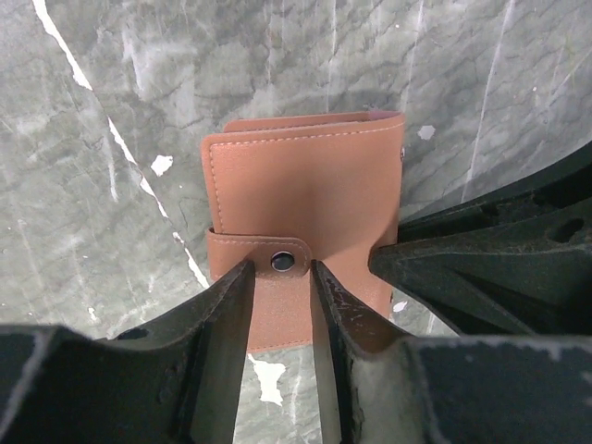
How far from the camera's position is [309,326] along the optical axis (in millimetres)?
171

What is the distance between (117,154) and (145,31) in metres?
0.043

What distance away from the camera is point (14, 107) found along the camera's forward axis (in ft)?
0.389

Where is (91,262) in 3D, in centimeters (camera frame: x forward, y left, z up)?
(14.6, 8.3, -1.5)

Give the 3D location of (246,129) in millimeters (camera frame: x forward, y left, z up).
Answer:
(133, 18, 35)

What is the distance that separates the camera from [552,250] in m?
0.109

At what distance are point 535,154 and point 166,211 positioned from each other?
0.581 feet

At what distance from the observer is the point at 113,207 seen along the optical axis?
14.0cm

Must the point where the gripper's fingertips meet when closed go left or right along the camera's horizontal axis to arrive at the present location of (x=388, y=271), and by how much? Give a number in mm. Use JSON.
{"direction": "right", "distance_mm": 39}

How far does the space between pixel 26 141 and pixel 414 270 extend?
0.151 meters

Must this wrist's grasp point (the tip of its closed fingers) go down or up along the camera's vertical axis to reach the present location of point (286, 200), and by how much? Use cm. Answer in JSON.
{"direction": "up", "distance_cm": 2.8}

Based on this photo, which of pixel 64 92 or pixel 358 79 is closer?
pixel 64 92

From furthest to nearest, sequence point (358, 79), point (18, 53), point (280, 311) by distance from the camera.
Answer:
point (280, 311)
point (358, 79)
point (18, 53)

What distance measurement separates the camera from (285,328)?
0.555ft

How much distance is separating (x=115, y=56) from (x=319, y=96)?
73 mm

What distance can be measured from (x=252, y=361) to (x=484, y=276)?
0.121 meters

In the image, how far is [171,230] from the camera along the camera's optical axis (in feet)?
0.490

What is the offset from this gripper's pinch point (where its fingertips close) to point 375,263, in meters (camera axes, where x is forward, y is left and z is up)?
(0.009, -0.034, 0.002)

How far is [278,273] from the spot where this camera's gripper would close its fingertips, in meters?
0.009

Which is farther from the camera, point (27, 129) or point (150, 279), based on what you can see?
point (150, 279)

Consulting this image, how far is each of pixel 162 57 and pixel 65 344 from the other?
0.373 ft

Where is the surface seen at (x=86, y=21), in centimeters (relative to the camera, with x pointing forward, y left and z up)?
(11.4, 6.6, 6.4)

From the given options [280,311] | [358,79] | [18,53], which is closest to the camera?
[18,53]

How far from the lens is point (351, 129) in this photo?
0.131 m

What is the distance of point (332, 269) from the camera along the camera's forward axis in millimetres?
159

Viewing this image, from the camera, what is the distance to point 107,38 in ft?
0.383

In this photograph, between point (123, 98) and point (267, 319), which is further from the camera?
point (267, 319)
